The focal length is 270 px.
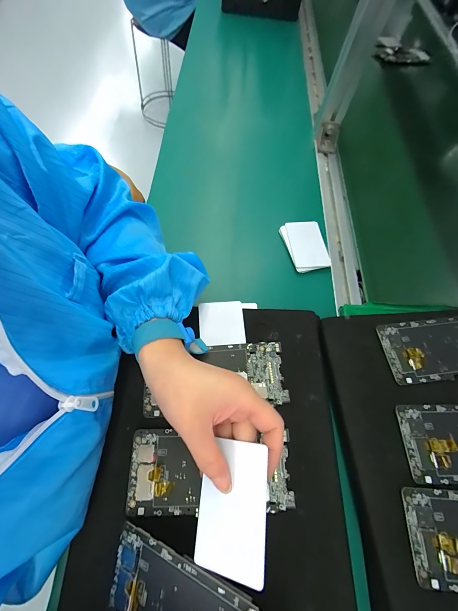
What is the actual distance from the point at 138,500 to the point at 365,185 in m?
0.615

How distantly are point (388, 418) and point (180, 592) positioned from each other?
0.807ft

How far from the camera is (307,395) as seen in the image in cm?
30.3

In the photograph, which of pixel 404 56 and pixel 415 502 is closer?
pixel 415 502

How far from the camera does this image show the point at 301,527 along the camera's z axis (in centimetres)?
25.4

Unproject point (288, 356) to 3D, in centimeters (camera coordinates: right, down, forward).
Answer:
(6.9, 6.0, 31.9)

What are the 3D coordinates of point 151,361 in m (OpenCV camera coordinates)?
(-0.062, 0.045, 0.219)

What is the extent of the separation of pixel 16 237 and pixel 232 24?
0.994 meters

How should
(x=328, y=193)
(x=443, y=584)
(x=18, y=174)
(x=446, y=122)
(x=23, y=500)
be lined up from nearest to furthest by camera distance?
(x=23, y=500) < (x=18, y=174) < (x=443, y=584) < (x=328, y=193) < (x=446, y=122)

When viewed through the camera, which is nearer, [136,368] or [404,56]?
[136,368]

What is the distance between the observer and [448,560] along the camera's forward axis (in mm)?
237

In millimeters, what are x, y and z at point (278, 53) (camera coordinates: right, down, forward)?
(129, -659, 709)

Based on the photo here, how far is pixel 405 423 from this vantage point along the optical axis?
28.6cm

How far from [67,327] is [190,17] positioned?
5.456 feet

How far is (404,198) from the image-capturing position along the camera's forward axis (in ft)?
1.742

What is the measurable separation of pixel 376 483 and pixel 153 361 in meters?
0.250

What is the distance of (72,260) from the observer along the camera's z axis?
22.3 cm

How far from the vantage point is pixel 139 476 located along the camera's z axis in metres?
0.261

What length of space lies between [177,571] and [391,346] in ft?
0.989

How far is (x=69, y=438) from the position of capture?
204 mm

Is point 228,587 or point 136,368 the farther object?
point 136,368

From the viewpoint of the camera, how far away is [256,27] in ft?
2.380

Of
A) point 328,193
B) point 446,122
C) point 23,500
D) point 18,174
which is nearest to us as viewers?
point 23,500
